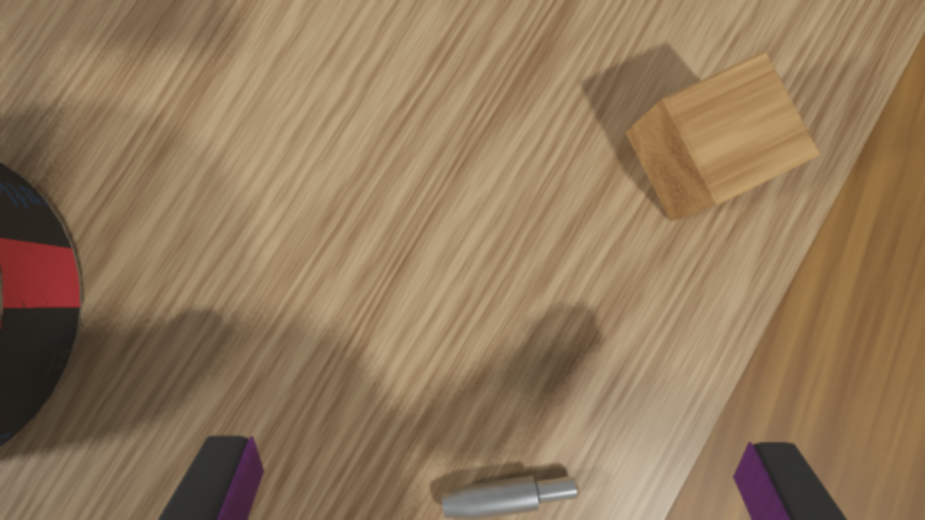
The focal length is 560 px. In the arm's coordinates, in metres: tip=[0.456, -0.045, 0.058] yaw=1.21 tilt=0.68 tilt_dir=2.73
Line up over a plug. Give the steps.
Plug: at (506, 497)
Spot straight below the gripper: (481, 411)
Gap right in the picture ≈ 0.006 m
Gap up in the picture ≈ -0.019 m
Picture right, in the arm's axes = (cos(yaw), sin(yaw)) = (cos(1.21), sin(1.21)) = (0.353, 0.936)
Picture up, in the arm's axes = (-sin(yaw), cos(yaw)) = (-0.936, 0.353)
Move = gap right * picture right + gap up * picture up = 0.006 * (0.353, 0.936) + (-0.019) * (-0.936, 0.353) = (0.020, -0.001) m
New position = tip + move = (0.456, -0.045) + (0.020, -0.001) = (0.476, -0.046) m
Length of the move = sqrt(0.020^2 + (-0.001)^2) = 0.02002 m
Lined up before moving (within 0.02 m)? 0.02002 >= 0.02, so no
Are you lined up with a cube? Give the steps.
Cube: at (720, 137)
Spot straight below the gripper: (481, 411)
Gap right in the picture ≈ 0.053 m
Gap up in the picture ≈ 0.067 m
Picture right, in the arm's axes = (cos(yaw), sin(yaw)) = (cos(1.21), sin(1.21)) = (0.353, 0.936)
Picture up, in the arm's axes = (-sin(yaw), cos(yaw)) = (-0.936, 0.353)
Move = gap right * picture right + gap up * picture up = 0.053 * (0.353, 0.936) + 0.067 * (-0.936, 0.353) = (-0.044, 0.073) m
New position = tip + move = (0.456, -0.045) + (-0.044, 0.073) = (0.412, 0.028) m
Length of the move = sqrt((-0.044)^2 + 0.073^2) = 0.085 m
Lined up (within 0.02 m)? 0.085 >= 0.02, so no
